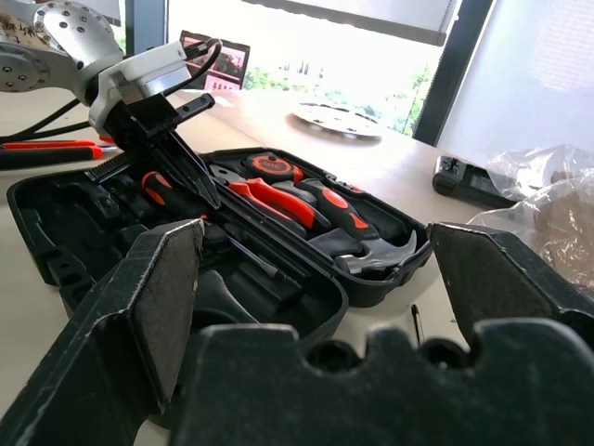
(1) Measure the spot at <320, 112> to the spot at <396, 154>, straight line. Give it in inches.
Solution: Around 8.1 in, point to point.
(2) Distance between the spot at <319, 256> and the spot at <68, 173> please
Give it in inches.
Solution: Somewhere around 8.0 in.
(3) Between the spot at <344, 272> and the spot at <396, 154>, which is further from where the shot was taken?
Solution: the spot at <396, 154>
(4) Is the spot at <319, 256> more than 6 in from where the picture was taken?
Solution: Yes.
(5) How far off is the spot at <219, 79> from the spot at <344, 272>? Give it in inches.
Solution: approx 34.8 in
(6) depth of the spot at <320, 112>
Give it in inches.
Solution: It's about 31.1 in away.
